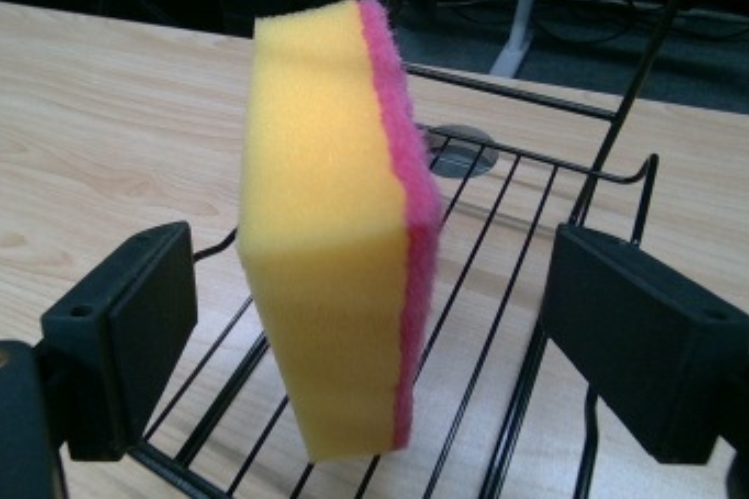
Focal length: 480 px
distance camera to the upright yellow sponge: 7 cm
the upright yellow sponge width, estimated: 3 cm
the upright yellow sponge estimated length: 12 cm
